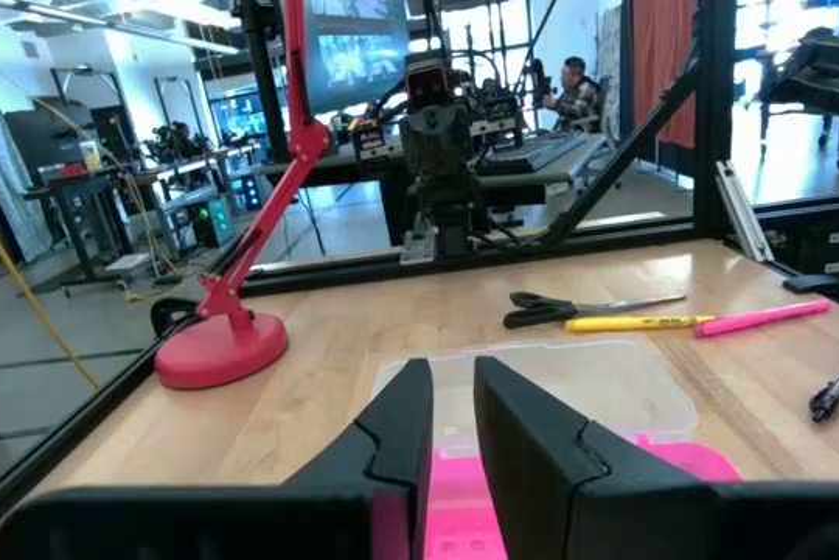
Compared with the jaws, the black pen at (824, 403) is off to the right.
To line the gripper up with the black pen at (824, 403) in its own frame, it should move 28.7 centimeters to the right and 14.3 centimeters down.
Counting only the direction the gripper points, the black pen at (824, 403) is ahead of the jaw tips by 20.6 centimeters.
